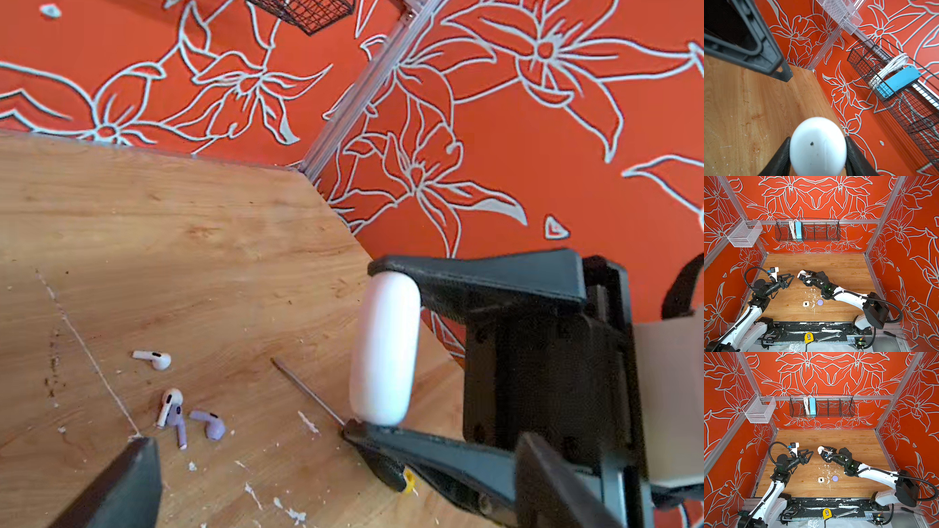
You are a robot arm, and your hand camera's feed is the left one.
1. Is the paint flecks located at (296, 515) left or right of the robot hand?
left
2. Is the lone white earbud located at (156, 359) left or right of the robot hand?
left
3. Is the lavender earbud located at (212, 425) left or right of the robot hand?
left
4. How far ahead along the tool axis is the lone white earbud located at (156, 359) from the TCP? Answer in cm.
24.4
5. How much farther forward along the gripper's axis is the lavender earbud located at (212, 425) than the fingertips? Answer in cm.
21.0
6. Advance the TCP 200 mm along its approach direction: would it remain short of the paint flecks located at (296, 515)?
No
